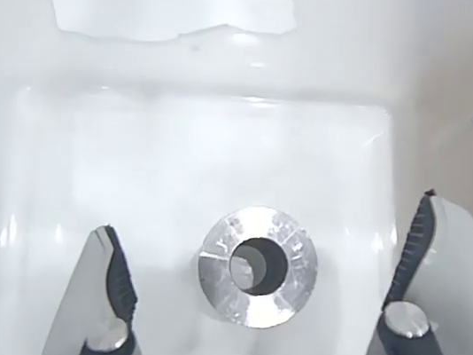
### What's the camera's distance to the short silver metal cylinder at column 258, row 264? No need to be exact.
Roughly 14 cm.

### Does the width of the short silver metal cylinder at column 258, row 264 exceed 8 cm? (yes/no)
no

